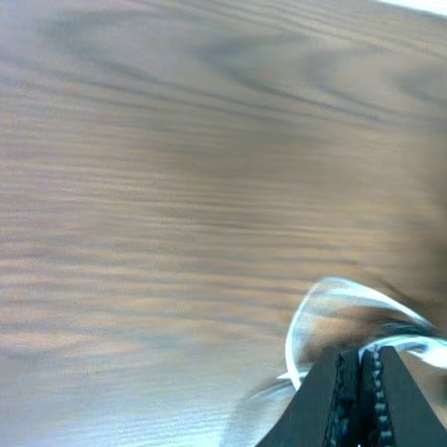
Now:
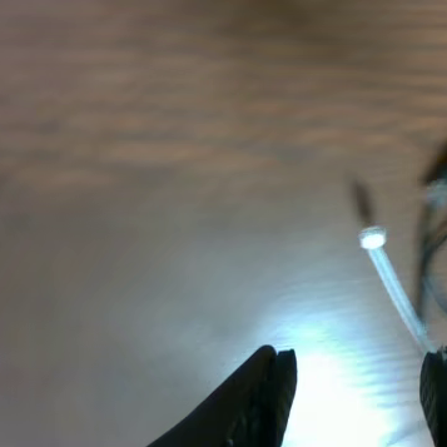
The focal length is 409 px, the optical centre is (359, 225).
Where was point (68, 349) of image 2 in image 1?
out of view
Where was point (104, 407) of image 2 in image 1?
out of view
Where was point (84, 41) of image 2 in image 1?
[0, 252]
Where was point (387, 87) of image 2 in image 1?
[246, 288]
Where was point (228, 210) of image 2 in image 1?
[95, 391]
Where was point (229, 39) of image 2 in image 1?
[123, 252]
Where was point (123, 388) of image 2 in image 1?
out of view
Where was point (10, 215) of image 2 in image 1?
out of view
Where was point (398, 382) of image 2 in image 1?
out of view
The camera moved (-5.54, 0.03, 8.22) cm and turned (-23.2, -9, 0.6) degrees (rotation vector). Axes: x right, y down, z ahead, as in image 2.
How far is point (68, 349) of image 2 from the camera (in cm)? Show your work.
In image 1: out of view, so can't triangulate
Depth by eye ≈ 23.5 cm
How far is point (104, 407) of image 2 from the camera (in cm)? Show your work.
In image 1: out of view, so can't triangulate
Depth by eye ≈ 24.5 cm
